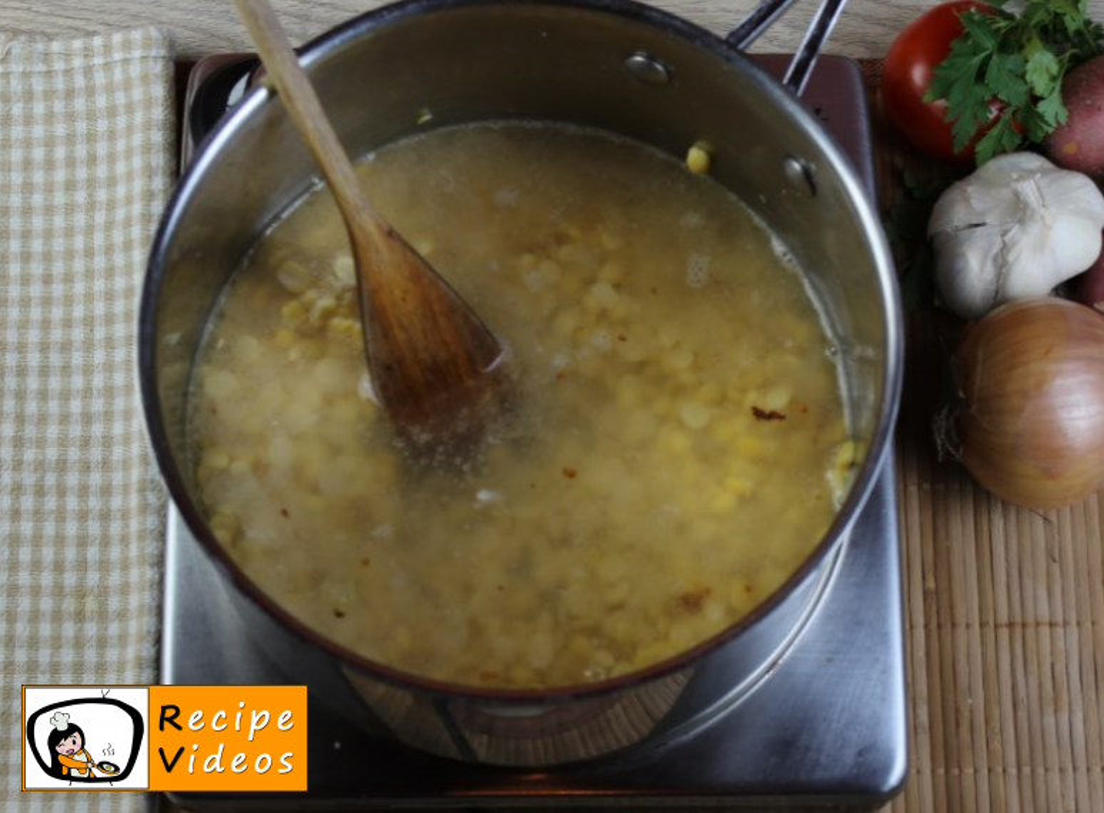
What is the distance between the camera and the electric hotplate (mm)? 644
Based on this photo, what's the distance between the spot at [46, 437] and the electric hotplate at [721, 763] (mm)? 270
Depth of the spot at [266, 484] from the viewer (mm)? 644
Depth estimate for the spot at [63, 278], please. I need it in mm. 713
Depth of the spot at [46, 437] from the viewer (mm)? 700
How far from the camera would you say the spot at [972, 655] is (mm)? 694
